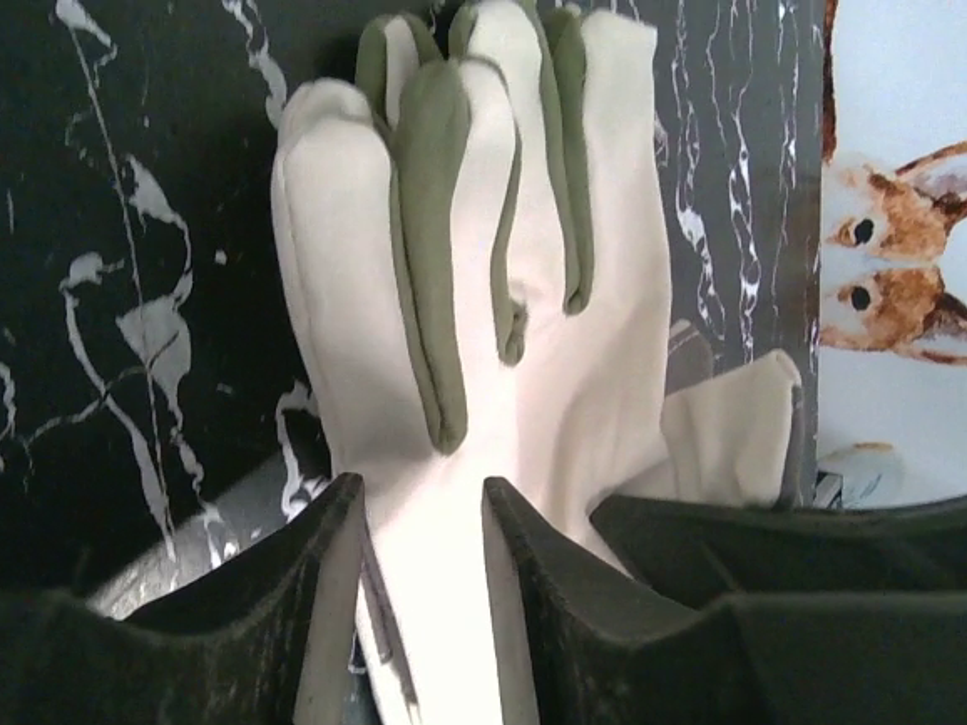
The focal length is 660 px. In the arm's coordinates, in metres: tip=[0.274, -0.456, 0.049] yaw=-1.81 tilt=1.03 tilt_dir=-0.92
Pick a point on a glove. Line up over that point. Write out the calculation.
Glove: pixel (465, 201)
Where the gripper would land: (387, 480)
Gap right in the picture ≈ 0.011 m
Gap up in the picture ≈ 0.064 m
Picture right, in the arm's axes = (cos(yaw), sin(yaw)) = (cos(-1.81), sin(-1.81)) = (-0.237, -0.972)
Picture up, in the arm's axes = (-sin(yaw), cos(yaw)) = (0.972, -0.237)
Move = gap right × picture right + gap up × picture up = 0.011 × (-0.237, -0.972) + 0.064 × (0.972, -0.237) = (0.060, -0.026) m
New position = tip + move = (0.274, -0.456) + (0.060, -0.026) = (0.334, -0.482) m
Length of the move = √(0.060² + (-0.026)²) = 0.065 m
Lined up to begin with (within 0.02 m)? 0.065 ≥ 0.02, so no
